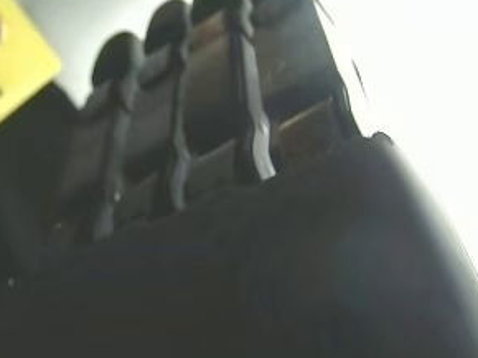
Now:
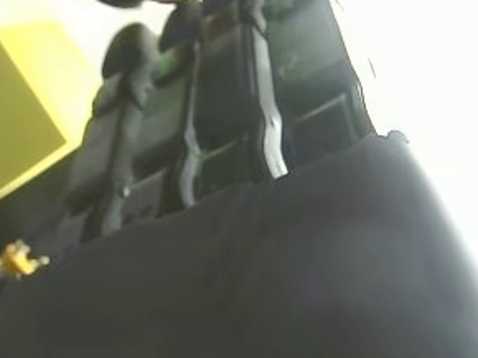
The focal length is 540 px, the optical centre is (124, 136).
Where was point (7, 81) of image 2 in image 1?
out of view
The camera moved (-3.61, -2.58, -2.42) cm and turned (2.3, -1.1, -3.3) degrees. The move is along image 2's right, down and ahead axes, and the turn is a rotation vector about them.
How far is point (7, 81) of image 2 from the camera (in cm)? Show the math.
Same point in image 1: out of view, so can't triangulate
Depth ≈ 43.7 cm
